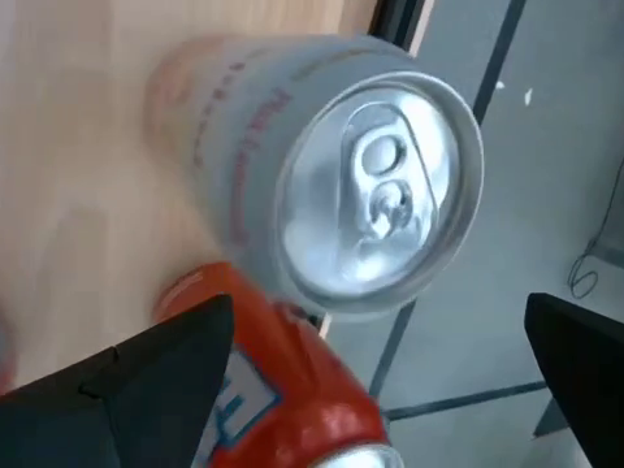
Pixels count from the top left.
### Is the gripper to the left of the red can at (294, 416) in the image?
no

